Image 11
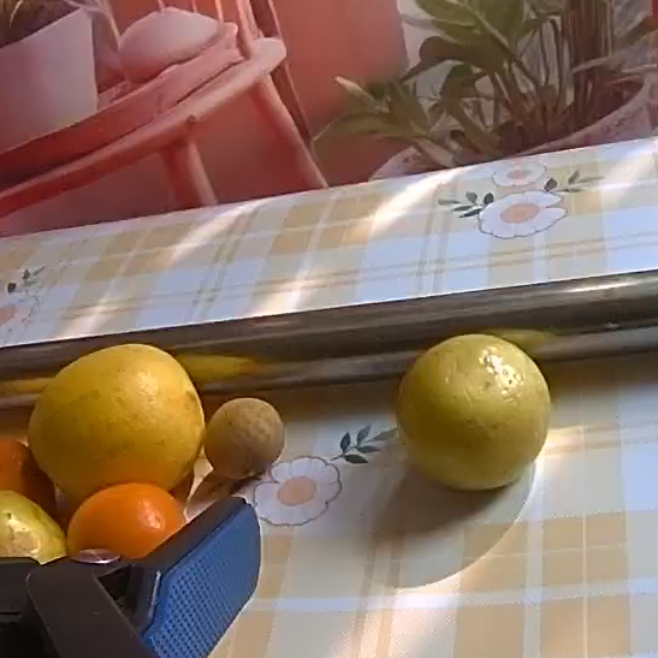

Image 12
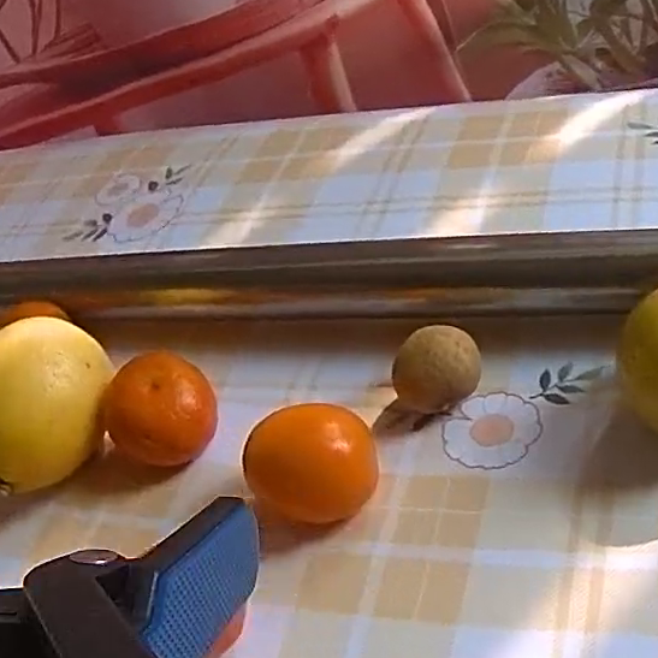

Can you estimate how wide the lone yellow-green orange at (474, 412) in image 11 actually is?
Roughly 4.7 cm
